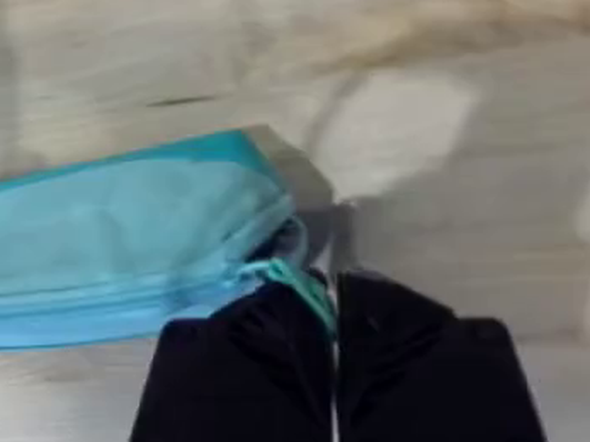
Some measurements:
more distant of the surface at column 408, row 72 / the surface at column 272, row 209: the surface at column 408, row 72
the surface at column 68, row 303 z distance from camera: 22cm
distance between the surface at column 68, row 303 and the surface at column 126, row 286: 2cm
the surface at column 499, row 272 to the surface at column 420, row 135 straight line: 7cm
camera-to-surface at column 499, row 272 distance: 28cm
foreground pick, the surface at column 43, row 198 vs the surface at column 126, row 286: the surface at column 126, row 286
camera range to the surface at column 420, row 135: 28cm
